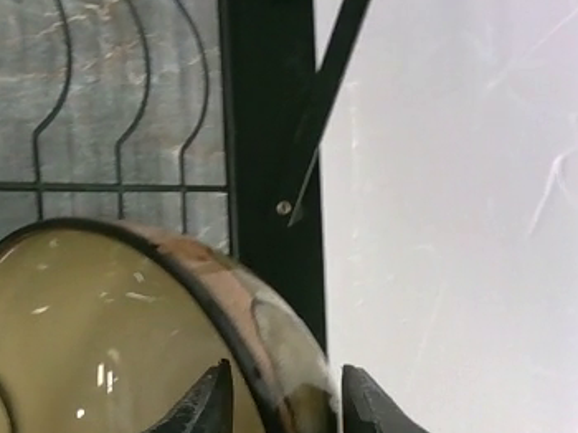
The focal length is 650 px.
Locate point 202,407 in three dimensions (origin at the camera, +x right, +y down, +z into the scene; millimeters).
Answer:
(-15, 33, 110)

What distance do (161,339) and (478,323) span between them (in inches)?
10.67

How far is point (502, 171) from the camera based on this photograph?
1.318ft

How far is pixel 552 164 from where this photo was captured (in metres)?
0.387

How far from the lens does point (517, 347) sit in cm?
39.2

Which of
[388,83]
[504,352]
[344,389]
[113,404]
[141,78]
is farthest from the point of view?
[388,83]

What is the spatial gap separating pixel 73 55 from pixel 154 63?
42 millimetres

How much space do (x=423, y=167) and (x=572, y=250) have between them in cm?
10.6

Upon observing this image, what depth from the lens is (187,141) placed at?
0.281 meters

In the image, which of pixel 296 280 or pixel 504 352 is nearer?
pixel 296 280

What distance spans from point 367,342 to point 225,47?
0.232 meters

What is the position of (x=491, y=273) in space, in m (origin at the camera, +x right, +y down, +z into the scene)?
(0.127, 0.036, 0.402)

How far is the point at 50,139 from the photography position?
245mm

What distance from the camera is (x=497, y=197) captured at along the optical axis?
40.2 centimetres

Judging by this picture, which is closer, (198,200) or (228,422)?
(228,422)

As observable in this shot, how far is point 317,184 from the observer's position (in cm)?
27.9

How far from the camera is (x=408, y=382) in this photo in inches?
16.79

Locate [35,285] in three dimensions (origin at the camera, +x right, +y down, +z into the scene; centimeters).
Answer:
(-7.0, 1.9, 17.8)

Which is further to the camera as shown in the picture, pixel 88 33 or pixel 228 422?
pixel 88 33

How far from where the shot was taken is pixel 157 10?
29.3cm

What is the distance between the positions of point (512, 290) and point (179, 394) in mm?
268

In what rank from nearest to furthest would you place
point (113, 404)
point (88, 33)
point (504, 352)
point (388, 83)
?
point (113, 404) → point (88, 33) → point (504, 352) → point (388, 83)

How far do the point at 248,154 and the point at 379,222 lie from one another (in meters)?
0.173
